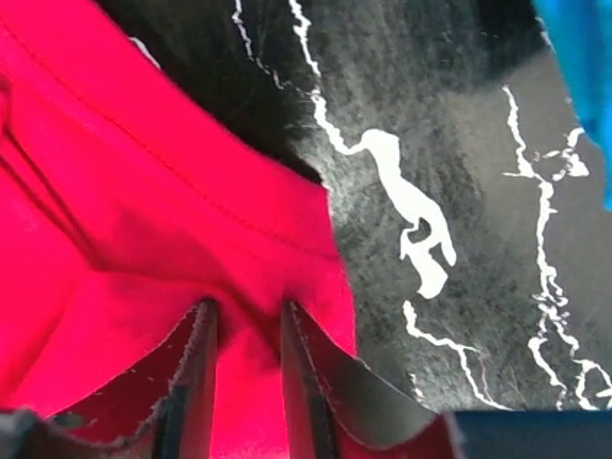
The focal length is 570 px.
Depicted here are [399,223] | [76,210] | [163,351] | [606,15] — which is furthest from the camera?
[399,223]

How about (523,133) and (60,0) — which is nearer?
(60,0)

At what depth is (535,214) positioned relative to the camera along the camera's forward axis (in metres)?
0.15

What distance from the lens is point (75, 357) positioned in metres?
0.14

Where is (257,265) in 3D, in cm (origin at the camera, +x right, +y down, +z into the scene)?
(-1.2, 0.9, 14.1)

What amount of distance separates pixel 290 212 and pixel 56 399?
7.8 cm

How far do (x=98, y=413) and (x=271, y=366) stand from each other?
0.271 ft

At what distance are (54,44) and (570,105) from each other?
11.8 cm

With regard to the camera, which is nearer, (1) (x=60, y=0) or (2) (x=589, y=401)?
(1) (x=60, y=0)

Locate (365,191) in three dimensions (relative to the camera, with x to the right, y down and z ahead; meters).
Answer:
(0.014, -0.009, 0.144)

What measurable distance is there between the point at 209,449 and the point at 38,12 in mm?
109

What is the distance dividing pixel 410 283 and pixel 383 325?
1.5 centimetres

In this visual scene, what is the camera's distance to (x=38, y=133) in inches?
4.70

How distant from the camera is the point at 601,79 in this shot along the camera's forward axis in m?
0.09

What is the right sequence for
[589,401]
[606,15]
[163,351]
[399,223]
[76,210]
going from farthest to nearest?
[589,401] > [399,223] > [76,210] > [163,351] > [606,15]

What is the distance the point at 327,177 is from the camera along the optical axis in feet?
0.46

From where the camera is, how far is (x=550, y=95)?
14.0cm

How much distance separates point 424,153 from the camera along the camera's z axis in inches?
5.58

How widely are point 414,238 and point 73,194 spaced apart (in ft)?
0.28

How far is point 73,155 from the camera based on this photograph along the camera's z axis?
123mm

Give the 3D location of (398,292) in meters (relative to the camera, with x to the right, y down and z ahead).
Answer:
(0.025, 0.017, 0.159)

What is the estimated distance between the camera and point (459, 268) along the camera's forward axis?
0.522 feet

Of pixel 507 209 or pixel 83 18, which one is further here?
pixel 507 209
